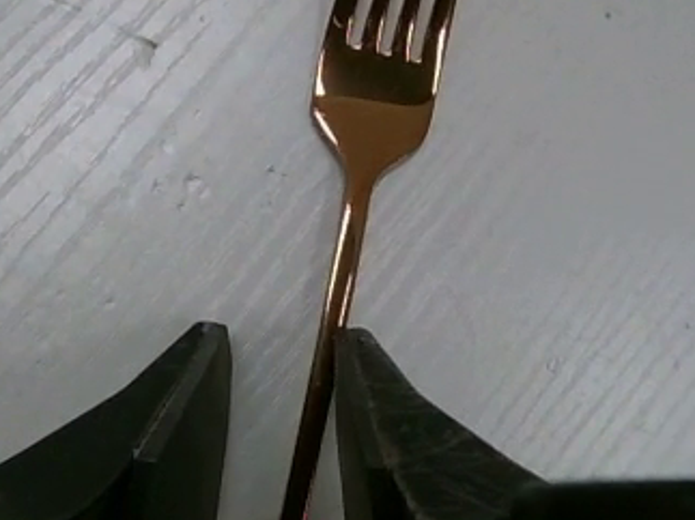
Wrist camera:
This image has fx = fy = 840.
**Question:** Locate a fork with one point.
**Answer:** (x=373, y=132)

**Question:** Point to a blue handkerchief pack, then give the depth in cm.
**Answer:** There isn't a blue handkerchief pack in this view.

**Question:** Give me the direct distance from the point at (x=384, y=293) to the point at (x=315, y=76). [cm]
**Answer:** Roughly 4 centimetres.

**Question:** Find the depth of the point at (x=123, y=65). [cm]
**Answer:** I'd say 15 centimetres.

